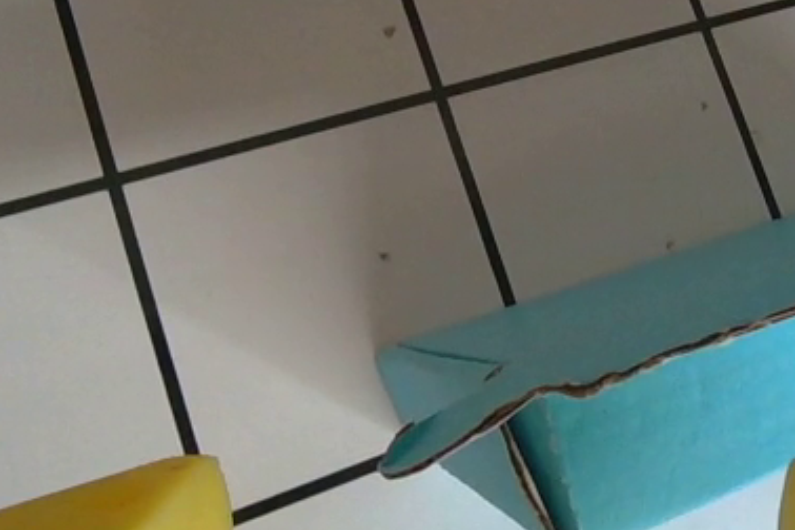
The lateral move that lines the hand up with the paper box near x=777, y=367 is 4.2 cm to the right.
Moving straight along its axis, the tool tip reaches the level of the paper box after 3.2 cm.
